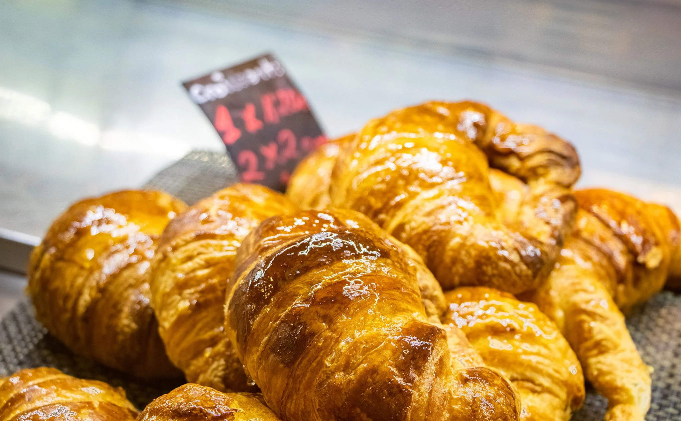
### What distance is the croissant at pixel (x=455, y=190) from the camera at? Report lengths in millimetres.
approximately 433mm

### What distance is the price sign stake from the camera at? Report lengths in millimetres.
approximately 609mm

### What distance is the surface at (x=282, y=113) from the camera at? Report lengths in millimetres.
approximately 627mm

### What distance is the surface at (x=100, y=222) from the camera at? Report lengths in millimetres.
approximately 488mm

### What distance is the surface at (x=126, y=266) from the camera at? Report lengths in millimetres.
approximately 468mm

